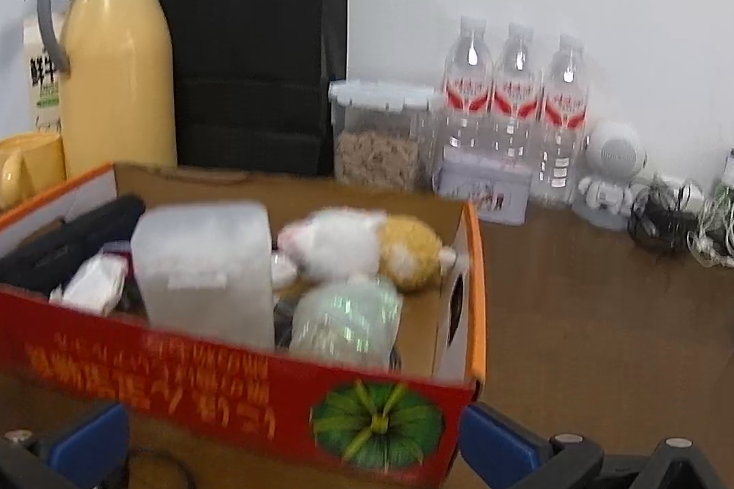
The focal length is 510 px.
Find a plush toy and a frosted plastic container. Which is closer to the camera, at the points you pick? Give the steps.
Plush toy: at (363, 241), depth ~ 29.0 cm
Frosted plastic container: at (207, 271), depth ~ 22.5 cm
Depths: 22.5 < 29.0
Closer: frosted plastic container
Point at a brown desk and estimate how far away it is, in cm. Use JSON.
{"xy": [602, 339], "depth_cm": 33.5}
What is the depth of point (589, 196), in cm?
56.5
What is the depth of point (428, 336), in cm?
33.6
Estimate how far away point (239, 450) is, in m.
0.246
